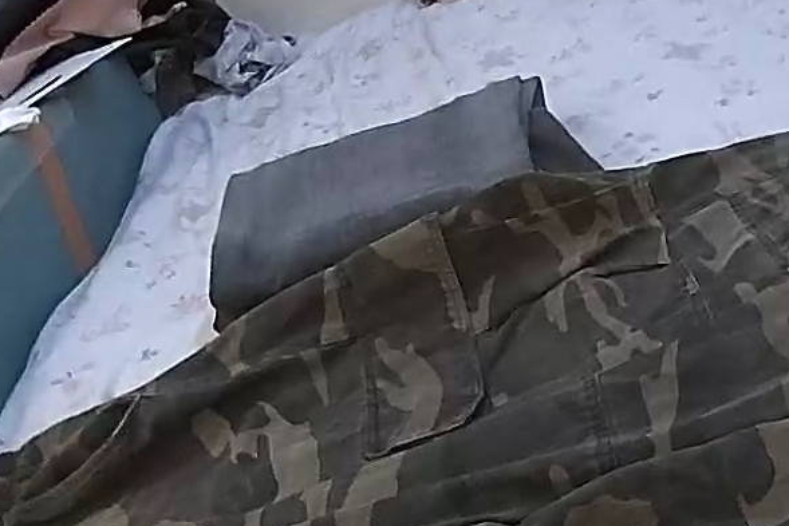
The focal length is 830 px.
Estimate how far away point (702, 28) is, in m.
0.80
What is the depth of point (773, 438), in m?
0.36
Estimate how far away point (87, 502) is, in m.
0.53
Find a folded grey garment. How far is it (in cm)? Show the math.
Pixel: (365, 177)
Edges: (211, 256), (554, 117)
Apparent span = sqrt((554 - 211)^2 + (256 - 117)^2) = 370 px
Real span: about 28.7 cm
Distance = focal length * real span / apparent span = 830 * 28.7 / 370 = 64.4 cm
